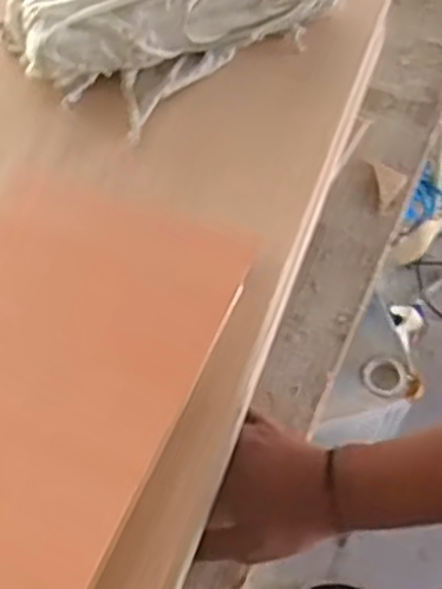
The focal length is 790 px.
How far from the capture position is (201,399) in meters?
0.370

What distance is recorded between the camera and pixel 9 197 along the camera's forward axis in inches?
17.49

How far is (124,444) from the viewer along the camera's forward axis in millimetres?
348

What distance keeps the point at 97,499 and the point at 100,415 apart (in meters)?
0.038

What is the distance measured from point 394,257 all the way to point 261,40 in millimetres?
1054

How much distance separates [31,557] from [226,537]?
24.9cm

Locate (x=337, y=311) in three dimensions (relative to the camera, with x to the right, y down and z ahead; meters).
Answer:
(0.096, 0.013, 0.675)

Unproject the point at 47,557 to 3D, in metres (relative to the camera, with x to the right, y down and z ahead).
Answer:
(-0.070, 0.105, 0.320)

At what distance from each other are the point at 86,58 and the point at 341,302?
0.314 meters

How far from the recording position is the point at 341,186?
719 millimetres

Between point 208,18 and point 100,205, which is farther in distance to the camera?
point 208,18

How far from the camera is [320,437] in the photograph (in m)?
1.147

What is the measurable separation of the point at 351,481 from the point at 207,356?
20.8cm

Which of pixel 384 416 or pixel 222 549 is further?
pixel 384 416

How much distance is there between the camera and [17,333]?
374 mm

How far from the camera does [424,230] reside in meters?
1.448

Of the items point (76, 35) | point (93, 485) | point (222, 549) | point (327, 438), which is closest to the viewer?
point (93, 485)

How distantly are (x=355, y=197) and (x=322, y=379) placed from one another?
177 mm

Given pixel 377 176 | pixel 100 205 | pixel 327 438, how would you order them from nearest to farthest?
pixel 100 205
pixel 377 176
pixel 327 438

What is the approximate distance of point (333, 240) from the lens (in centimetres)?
70.3

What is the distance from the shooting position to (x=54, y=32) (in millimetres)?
471

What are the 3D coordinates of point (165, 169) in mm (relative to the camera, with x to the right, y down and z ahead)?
(-32, -73, 452)

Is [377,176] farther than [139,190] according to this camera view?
Yes
